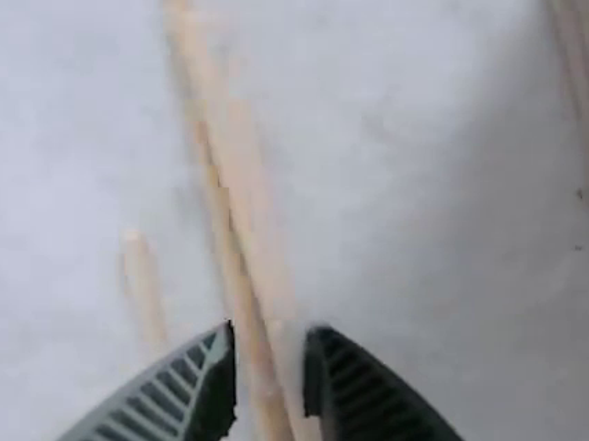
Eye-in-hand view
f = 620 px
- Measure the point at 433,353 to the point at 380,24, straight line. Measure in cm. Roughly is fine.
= 7
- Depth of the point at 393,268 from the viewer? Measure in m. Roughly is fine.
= 0.13
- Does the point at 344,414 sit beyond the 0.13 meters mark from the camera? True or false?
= False.
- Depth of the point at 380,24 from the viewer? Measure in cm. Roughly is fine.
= 12
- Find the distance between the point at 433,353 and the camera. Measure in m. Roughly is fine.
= 0.13
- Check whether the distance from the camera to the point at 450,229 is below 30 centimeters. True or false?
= True.
